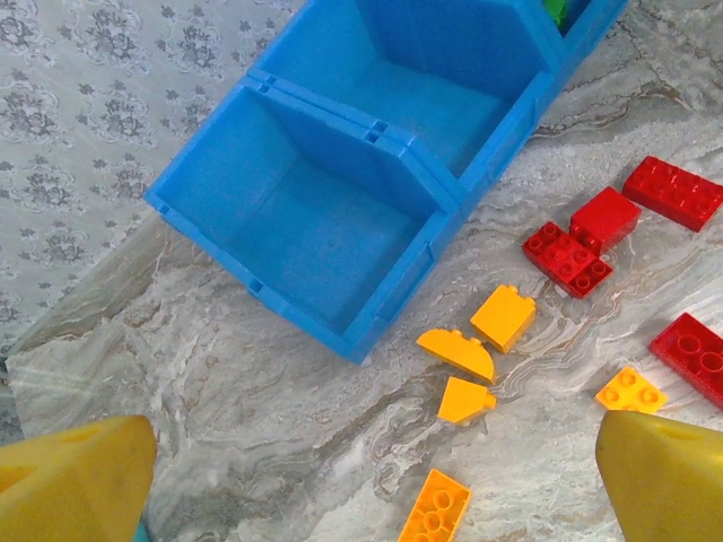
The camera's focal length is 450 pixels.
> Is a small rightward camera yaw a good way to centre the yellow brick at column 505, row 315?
yes
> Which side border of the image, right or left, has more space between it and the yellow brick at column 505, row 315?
left
